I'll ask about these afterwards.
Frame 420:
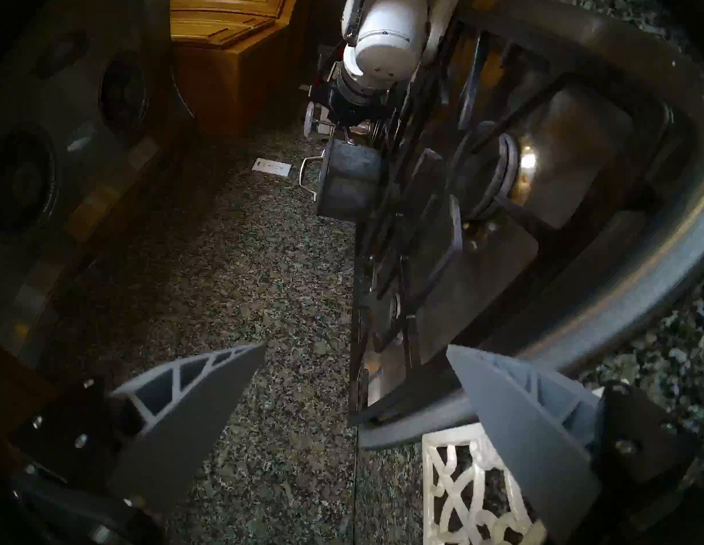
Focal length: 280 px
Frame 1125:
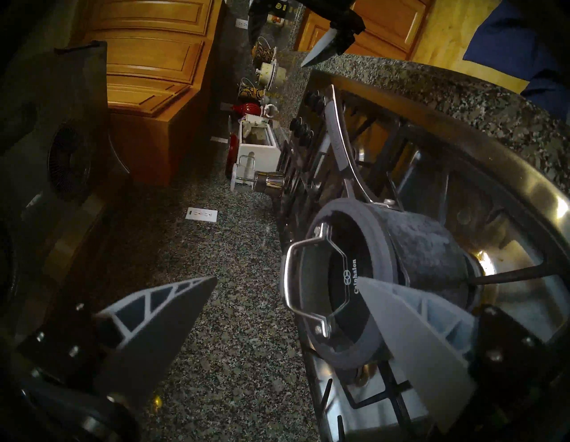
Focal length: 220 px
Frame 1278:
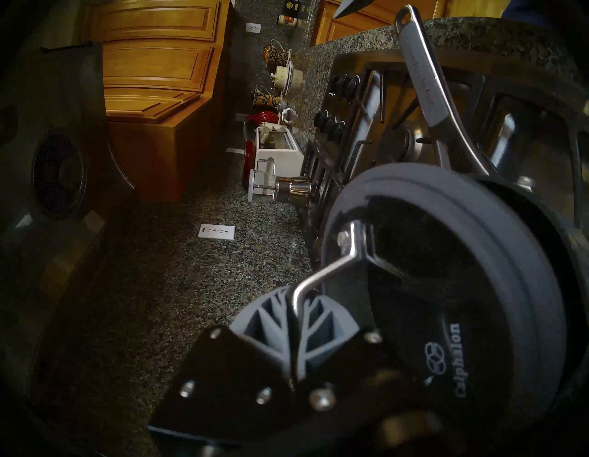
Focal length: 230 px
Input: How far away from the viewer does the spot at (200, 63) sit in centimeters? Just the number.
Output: 121.2
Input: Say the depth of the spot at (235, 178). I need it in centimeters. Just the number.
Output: 106.4
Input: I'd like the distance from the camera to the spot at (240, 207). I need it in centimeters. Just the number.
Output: 86.5
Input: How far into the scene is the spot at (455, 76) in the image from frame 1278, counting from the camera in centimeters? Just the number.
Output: 19.2
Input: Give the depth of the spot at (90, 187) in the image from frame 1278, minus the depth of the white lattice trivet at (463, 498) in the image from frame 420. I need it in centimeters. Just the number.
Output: 39.6
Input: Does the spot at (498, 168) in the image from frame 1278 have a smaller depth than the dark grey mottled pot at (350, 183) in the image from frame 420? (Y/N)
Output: Y
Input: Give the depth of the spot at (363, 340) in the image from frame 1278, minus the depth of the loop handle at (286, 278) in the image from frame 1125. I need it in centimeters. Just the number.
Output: -11.1
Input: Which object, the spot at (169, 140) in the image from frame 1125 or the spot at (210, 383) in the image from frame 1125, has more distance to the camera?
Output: spot at (169, 140) in the image from frame 1125
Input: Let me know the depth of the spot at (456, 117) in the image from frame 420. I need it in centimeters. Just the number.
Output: 25.6
